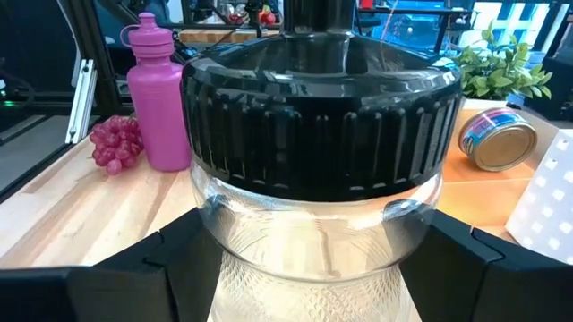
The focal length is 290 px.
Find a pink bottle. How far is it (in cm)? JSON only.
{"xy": [154, 77], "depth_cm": 33.9}
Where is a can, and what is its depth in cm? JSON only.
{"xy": [498, 135], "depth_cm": 38.4}
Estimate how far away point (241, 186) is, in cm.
6.3
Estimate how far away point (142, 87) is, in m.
0.34
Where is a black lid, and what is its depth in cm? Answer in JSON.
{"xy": [320, 106], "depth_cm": 5.1}
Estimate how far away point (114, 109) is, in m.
0.56
